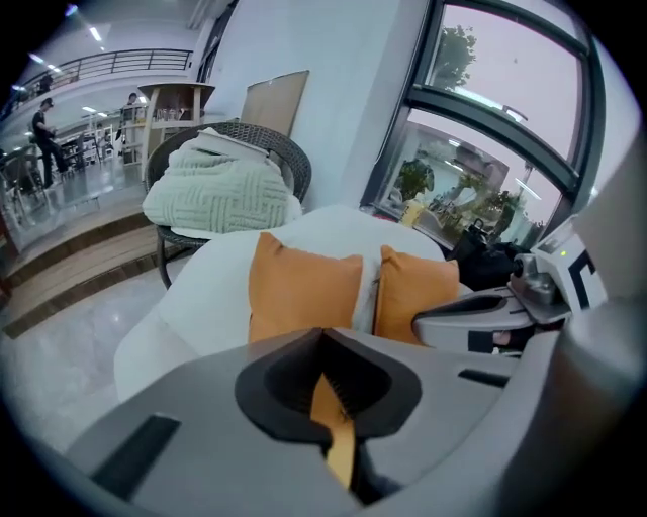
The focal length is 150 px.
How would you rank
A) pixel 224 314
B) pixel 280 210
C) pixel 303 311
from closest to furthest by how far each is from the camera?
pixel 303 311
pixel 224 314
pixel 280 210

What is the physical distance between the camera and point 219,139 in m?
0.323

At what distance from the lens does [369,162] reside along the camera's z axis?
0.608 metres

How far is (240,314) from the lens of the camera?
0.665ft

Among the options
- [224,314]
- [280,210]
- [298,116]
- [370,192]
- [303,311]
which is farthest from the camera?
[370,192]

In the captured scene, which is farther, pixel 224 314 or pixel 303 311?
pixel 224 314

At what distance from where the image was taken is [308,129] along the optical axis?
1.796ft

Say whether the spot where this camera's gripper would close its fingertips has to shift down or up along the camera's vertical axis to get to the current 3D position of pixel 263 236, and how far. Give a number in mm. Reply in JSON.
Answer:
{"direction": "up", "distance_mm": 81}

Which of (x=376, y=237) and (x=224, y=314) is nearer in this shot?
(x=224, y=314)

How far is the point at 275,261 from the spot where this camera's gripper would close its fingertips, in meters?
0.106

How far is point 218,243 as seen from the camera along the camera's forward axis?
0.244m

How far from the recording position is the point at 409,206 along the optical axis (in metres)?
0.508

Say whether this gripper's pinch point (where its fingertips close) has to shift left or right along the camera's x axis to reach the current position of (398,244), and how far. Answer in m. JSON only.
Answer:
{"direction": "right", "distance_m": 0.179}

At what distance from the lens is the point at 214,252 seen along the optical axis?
234mm

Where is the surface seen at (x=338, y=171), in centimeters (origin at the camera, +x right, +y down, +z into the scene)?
(6.4, -32.2, 53.1)

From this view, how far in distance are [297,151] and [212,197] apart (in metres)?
0.405

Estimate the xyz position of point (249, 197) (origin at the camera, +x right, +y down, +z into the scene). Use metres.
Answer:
(-0.152, -0.125, 0.294)

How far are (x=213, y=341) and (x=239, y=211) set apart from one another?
24.4 cm

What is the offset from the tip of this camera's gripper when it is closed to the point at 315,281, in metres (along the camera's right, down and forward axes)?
(-0.014, -0.024, 0.064)

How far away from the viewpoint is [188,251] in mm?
359

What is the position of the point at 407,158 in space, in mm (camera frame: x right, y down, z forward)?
(483, -548, 697)

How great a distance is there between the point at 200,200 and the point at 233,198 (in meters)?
0.071

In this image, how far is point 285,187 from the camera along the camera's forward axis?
0.344 metres

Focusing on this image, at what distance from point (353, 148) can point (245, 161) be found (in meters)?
0.366

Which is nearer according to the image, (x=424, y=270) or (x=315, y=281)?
(x=315, y=281)

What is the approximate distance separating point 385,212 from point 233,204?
2.369 feet

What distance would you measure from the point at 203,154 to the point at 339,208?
1.355 ft
